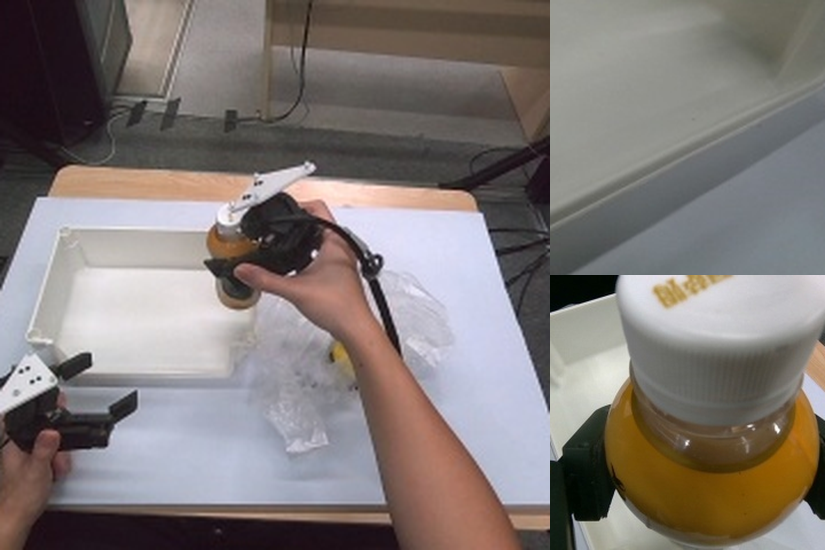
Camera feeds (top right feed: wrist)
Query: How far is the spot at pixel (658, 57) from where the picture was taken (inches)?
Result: 9.4 inches
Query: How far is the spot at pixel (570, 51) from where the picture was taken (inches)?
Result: 8.7 inches
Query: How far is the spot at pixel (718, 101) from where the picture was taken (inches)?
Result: 8.7 inches
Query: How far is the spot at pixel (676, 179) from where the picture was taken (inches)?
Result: 7.0 inches
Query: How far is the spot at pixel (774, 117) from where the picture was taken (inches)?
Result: 8.7 inches
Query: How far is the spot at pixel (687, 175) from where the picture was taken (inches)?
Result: 7.1 inches
